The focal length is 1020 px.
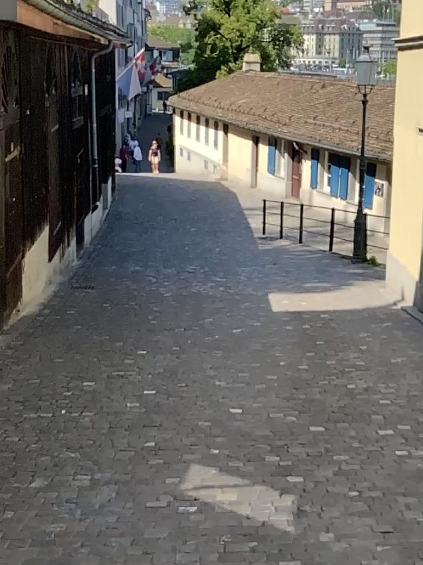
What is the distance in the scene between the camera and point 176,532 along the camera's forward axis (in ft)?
13.9

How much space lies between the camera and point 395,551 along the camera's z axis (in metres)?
3.95

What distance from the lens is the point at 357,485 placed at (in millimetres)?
4808

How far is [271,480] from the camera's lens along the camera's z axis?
492 centimetres
